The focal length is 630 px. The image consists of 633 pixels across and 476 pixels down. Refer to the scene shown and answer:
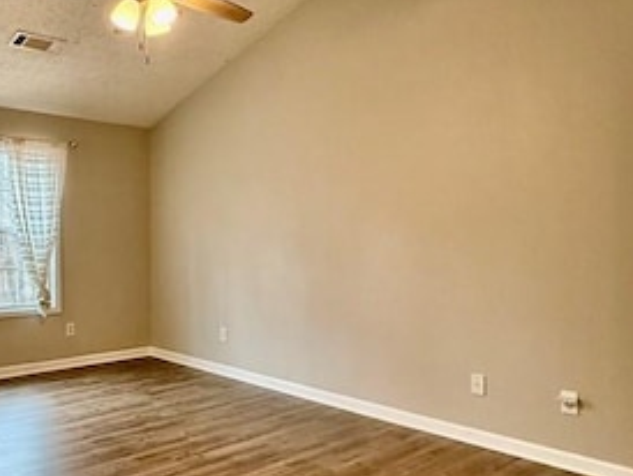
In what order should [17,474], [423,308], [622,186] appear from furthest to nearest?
[423,308]
[622,186]
[17,474]

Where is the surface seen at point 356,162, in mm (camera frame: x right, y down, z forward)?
(242, -540, 4695)

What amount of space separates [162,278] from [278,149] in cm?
200

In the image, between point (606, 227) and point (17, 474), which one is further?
point (606, 227)

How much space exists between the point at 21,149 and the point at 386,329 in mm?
3495

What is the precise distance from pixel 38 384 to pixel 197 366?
4.95 feet

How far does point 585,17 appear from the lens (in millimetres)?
3779

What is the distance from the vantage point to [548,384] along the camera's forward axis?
3913 mm

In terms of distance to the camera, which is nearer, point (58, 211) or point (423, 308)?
point (423, 308)

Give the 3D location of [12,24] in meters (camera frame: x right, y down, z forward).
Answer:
(-2.11, -1.49, 4.05)

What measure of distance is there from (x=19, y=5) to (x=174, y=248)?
2835 mm

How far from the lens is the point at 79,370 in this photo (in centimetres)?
556

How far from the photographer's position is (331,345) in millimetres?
4842

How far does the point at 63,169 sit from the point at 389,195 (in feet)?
9.98

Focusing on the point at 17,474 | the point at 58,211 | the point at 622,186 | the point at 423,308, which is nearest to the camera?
the point at 17,474

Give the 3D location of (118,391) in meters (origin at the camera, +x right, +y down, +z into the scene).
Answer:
(-1.64, 1.26, 4.92)

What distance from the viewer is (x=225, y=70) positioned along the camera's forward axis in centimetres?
557

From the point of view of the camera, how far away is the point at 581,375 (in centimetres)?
382

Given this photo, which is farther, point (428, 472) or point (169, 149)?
point (169, 149)

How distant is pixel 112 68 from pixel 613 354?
159 inches

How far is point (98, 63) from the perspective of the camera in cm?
487

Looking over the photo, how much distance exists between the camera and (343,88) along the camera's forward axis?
15.6ft

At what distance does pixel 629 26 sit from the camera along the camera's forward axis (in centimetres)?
366
